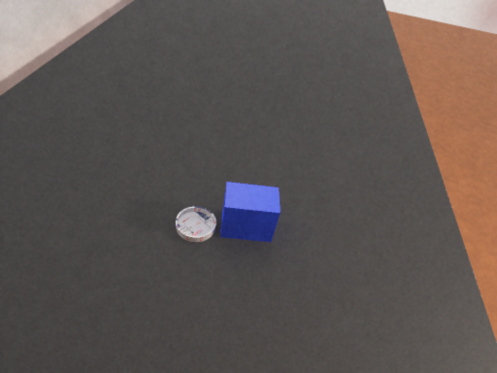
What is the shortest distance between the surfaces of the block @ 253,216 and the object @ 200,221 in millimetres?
7
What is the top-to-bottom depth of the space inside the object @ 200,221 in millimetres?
8
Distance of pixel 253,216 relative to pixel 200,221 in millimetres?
80
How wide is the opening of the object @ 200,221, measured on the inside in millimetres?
47
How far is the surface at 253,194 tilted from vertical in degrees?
90
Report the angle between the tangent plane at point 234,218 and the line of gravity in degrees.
0
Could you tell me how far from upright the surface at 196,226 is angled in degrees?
90
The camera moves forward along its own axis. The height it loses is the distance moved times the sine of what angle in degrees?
44
